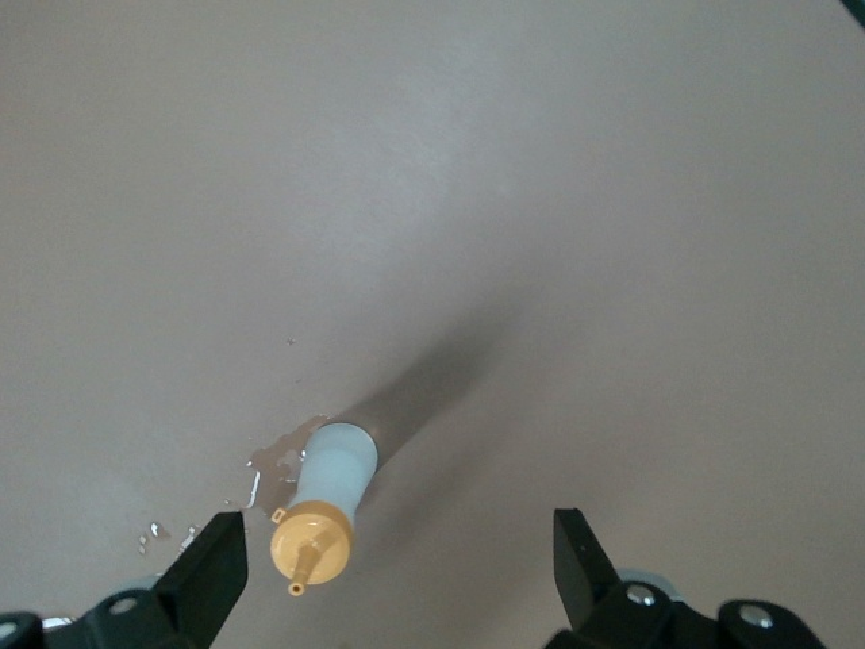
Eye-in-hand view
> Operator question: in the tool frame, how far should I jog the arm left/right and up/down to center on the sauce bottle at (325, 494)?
Shift 6.9 centimeters left and 8.9 centimeters down.
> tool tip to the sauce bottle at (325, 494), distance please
Estimated at 24.2 centimeters.
